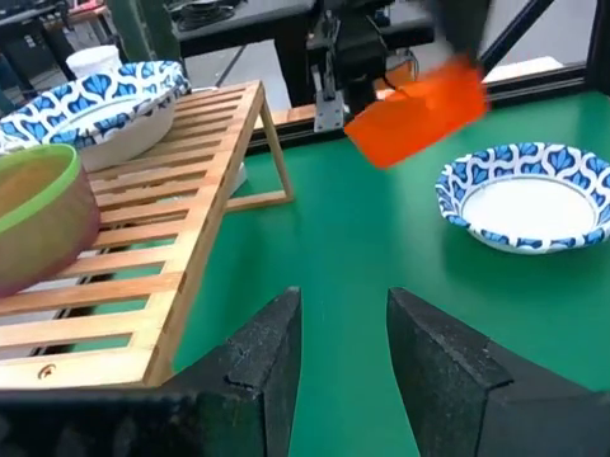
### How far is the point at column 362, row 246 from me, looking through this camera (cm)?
That's 47.8 cm.

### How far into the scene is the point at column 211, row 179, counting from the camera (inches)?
That's 12.7 in.

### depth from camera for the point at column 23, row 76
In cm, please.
Looks like 414.9 cm.

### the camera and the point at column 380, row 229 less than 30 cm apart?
no

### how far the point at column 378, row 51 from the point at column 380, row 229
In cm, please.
Around 27.1 cm.

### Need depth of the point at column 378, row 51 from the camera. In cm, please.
Roughly 58.8 cm.

